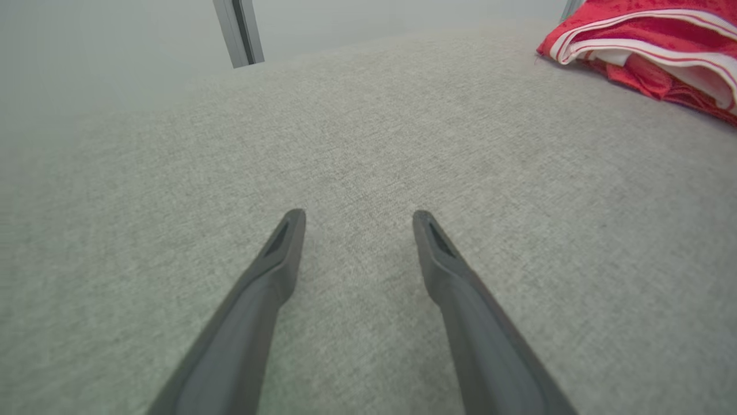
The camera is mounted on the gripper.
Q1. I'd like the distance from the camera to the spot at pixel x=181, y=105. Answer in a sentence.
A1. The depth at the spot at pixel x=181, y=105 is 20.1 cm.

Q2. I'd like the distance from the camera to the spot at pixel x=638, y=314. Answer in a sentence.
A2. The depth at the spot at pixel x=638, y=314 is 9.8 cm.

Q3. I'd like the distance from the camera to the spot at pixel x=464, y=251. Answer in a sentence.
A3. The depth at the spot at pixel x=464, y=251 is 11.2 cm.

